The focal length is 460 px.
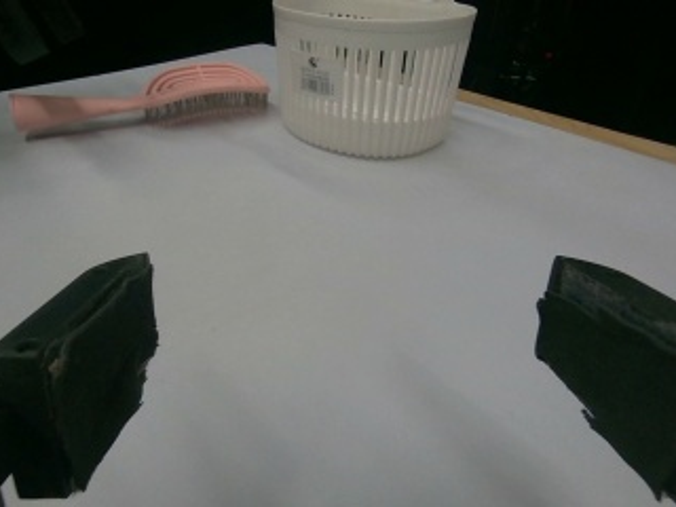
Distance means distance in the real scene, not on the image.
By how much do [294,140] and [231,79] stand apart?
10.2cm

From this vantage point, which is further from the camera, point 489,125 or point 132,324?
point 489,125

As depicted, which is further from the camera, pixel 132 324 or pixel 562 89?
pixel 562 89

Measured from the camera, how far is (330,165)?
13.96 inches

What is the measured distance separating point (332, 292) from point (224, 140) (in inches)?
8.26

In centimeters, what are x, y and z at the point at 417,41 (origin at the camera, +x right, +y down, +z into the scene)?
(5.2, -14.2, 31.1)

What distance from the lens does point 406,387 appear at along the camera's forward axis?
0.639 feet

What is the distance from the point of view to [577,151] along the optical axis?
0.40 m

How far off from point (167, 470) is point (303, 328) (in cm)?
8.5

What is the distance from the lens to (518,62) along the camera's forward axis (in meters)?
1.89

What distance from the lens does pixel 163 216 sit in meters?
0.29

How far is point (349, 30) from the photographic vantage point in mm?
308

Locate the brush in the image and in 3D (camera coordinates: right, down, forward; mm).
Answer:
[138,100], at (-176, -135, 390)

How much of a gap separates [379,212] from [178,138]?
198 millimetres

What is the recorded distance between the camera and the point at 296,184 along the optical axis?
1.082 ft

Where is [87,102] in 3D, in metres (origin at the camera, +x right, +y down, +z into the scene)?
(-0.220, -0.133, 0.385)

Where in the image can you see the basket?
[370, 72]

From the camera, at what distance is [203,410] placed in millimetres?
179

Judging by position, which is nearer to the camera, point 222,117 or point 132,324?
point 132,324
